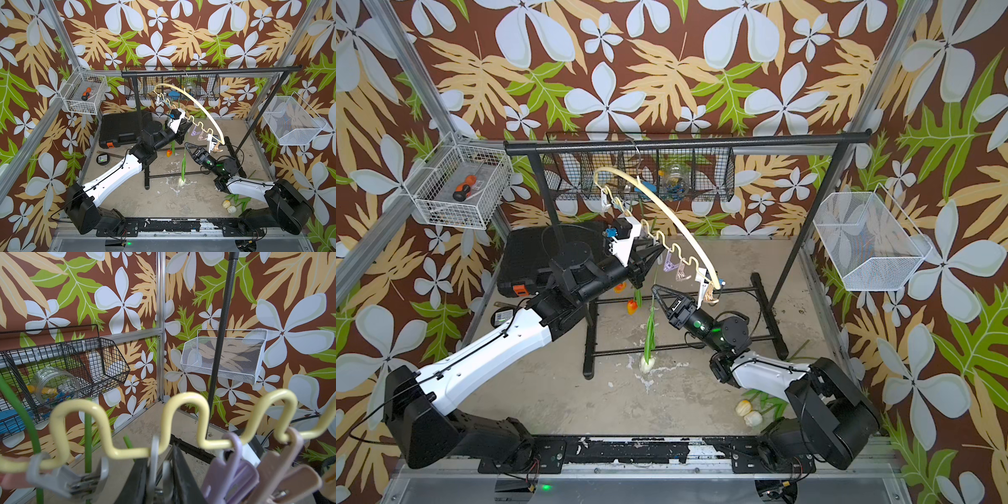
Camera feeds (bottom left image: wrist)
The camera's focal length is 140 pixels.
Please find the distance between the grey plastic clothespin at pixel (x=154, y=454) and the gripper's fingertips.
1.6cm
